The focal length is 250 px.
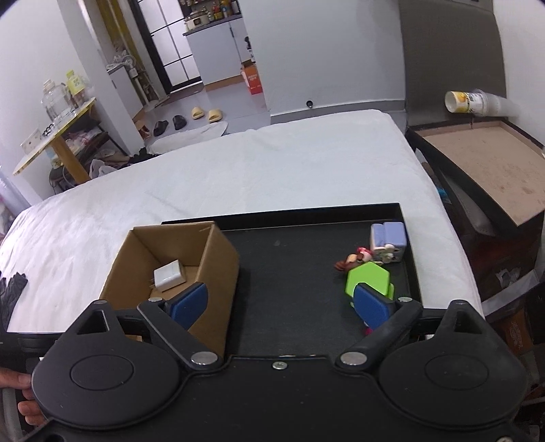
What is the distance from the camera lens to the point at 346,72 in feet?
4.269

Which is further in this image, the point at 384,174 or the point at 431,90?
the point at 431,90

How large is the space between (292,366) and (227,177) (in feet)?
1.687

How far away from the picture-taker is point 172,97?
8.697 ft

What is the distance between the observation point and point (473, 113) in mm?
502

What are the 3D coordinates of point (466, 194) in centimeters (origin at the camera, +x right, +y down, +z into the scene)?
(34.8, -5.7, 37.7)

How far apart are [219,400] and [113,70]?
3.142 m

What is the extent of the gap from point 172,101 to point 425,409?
10.396ft

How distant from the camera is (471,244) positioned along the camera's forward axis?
359mm

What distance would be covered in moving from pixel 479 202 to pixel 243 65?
2.130 metres

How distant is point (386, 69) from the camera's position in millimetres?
1245

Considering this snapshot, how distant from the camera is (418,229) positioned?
1.116 feet

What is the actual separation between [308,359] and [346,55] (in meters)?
1.600

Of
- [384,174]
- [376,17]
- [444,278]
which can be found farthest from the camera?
[376,17]

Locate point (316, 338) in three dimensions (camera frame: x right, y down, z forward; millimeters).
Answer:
(45, 138, 284)

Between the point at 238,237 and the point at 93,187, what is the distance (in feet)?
2.221

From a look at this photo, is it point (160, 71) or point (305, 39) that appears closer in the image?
point (305, 39)

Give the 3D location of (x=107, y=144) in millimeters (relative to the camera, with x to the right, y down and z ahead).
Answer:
(-1216, -573, 1434)

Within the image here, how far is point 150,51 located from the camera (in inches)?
91.31

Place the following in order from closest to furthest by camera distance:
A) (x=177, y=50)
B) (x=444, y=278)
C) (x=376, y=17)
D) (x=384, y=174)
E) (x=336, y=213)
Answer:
(x=444, y=278) < (x=336, y=213) < (x=384, y=174) < (x=376, y=17) < (x=177, y=50)

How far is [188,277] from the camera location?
36.6 cm

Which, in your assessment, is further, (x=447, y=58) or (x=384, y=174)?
(x=447, y=58)

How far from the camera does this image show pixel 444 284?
275 millimetres
